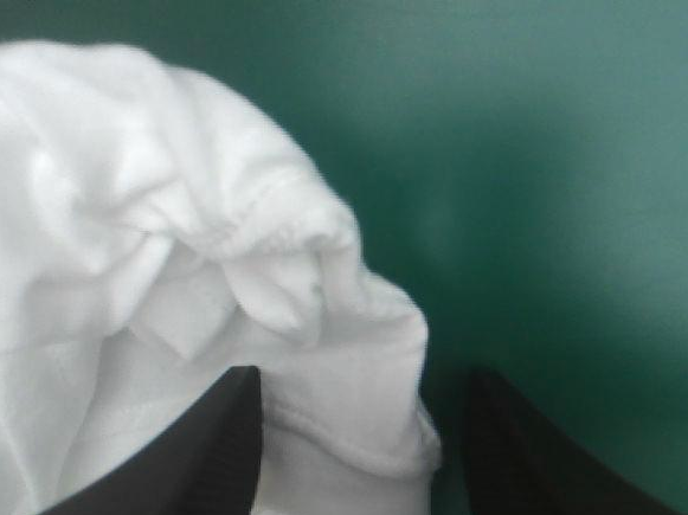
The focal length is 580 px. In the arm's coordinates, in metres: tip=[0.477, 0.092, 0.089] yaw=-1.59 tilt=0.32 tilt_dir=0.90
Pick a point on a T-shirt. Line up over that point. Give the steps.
T-shirt: at (335, 392)
Where the gripper would land: (362, 410)
Error right in the picture ~ -0.005 m
Error up in the picture ~ 0.005 m
Picture right, in the arm's axes = (cos(yaw), sin(yaw)) = (cos(-1.59), sin(-1.59)) = (-0.019, -1.000)
Picture up, in the arm's axes = (-sin(yaw), cos(yaw)) = (1.000, -0.019)
Move = error right * picture right + error up * picture up = -0.005 * (-0.019, -1.000) + 0.005 * (1.000, -0.019) = (0.005, 0.005) m
Target = tip + move = (0.477, 0.092) + (0.005, 0.005) = (0.482, 0.097) m
Length of the move = sqrt(0.005**2 + 0.005**2) = 0.007 m
Lined up to begin with (within 0.02 m)? 0.007 < 0.02, so yes
